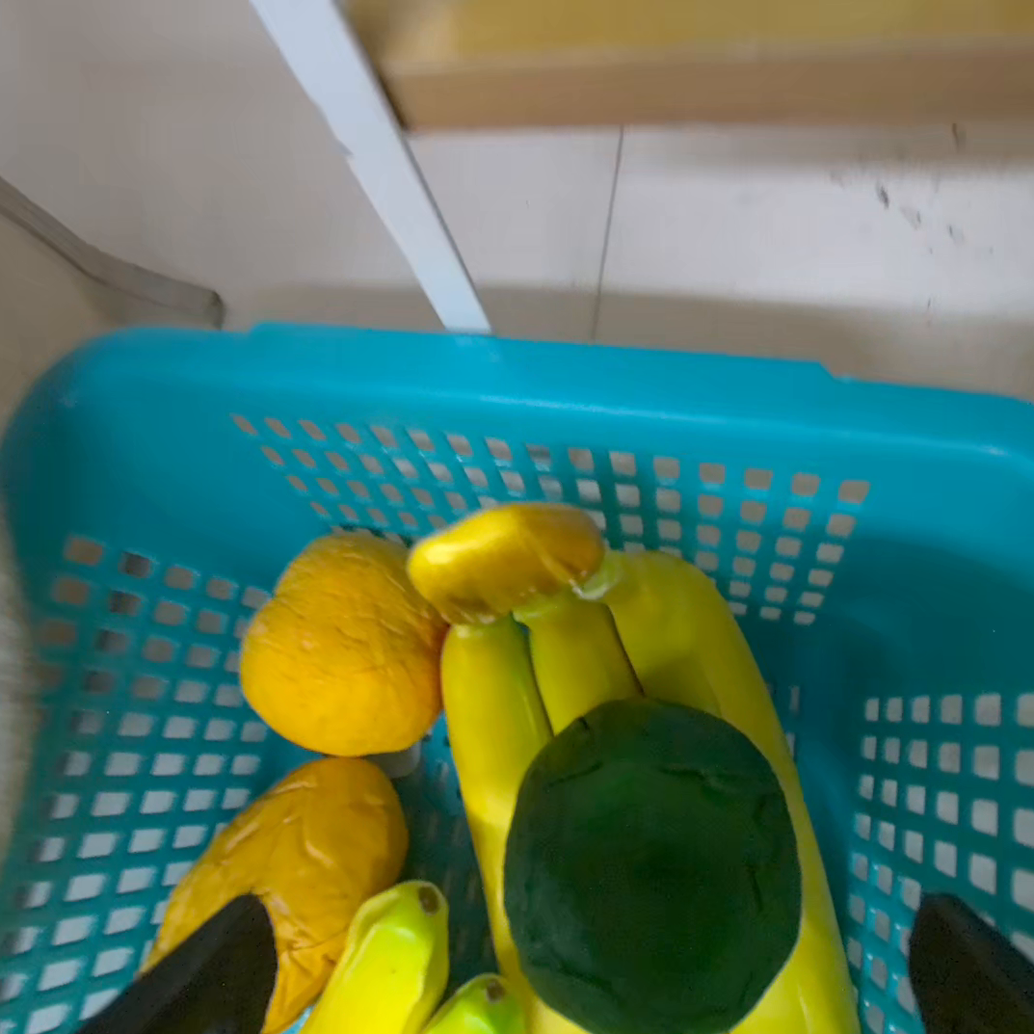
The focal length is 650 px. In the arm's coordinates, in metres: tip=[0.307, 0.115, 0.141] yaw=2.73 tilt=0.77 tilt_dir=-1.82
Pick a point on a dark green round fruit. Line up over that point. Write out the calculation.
Dark green round fruit: pixel (652, 875)
Where the gripper would land: (614, 888)
Gap right in the image ≈ 0.007 m
Gap up in the image ≈ 0.002 m
Image right, in the arm's axes = (cos(yaw), sin(yaw)) = (cos(2.73), sin(2.73)) = (-0.916, 0.400)
Image up, in the arm's axes = (-sin(yaw), cos(yaw)) = (-0.400, -0.916)
Move = gap right × image right + gap up × image up = 0.007 × (-0.916, 0.400) + 0.002 × (-0.400, -0.916) = (-0.007, 0.001) m
Target = tip + move = (0.307, 0.115) + (-0.007, 0.001) = (0.300, 0.116) m
Length of the move = √((-0.007)² + 0.001²) = 0.007 m
Lined up before the move (within 0.02 m)? 0.007 < 0.02, so yes
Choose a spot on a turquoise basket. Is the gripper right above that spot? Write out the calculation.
Turquoise basket: pixel (549, 377)
Where the gripper would land: (614, 888)
Gap right in the image ≈ -0.011 m
Gap up in the image ≈ 0.099 m
Image right, in the arm's axes = (cos(yaw), sin(yaw)) = (cos(2.73), sin(2.73)) = (-0.916, 0.400)
Image up, in the arm's axes = (-sin(yaw), cos(yaw)) = (-0.400, -0.916)
Move = gap right × image right + gap up × image up = -0.011 × (-0.916, 0.400) + 0.099 × (-0.400, -0.916) = (-0.030, -0.095) m
Target = tip + move = (0.307, 0.115) + (-0.030, -0.095) = (0.277, 0.020) m
Length of the move = √((-0.030)² + (-0.095)²) = 0.100 m
Lined up (within 0.02 m)? 0.100 ≥ 0.02, so no
